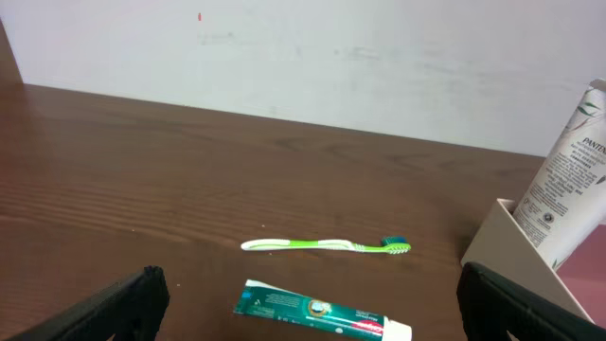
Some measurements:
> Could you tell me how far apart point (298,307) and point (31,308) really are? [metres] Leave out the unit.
0.21
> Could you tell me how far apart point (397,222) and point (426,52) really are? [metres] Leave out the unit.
0.32
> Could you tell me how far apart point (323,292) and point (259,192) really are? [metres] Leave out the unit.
0.16
